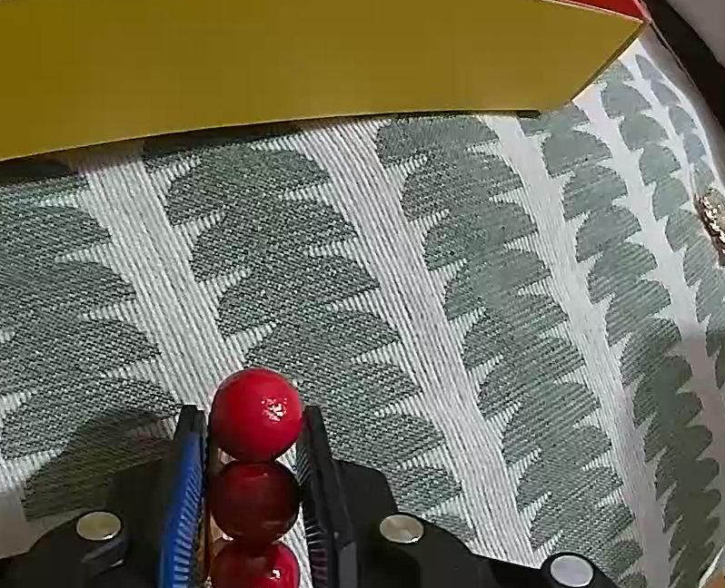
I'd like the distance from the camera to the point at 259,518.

I'd estimate 9.8cm.

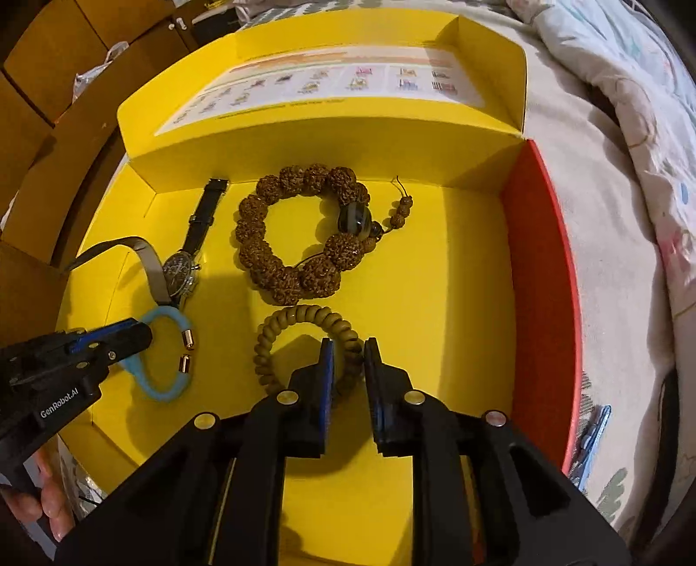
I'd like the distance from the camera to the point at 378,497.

I'd estimate 10.2cm.

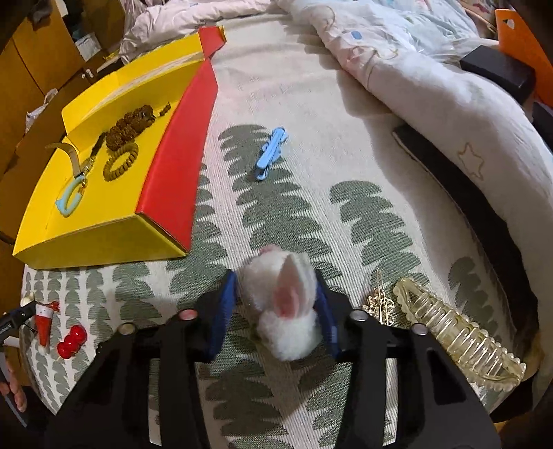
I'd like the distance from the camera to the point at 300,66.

I'd estimate 25.3cm.

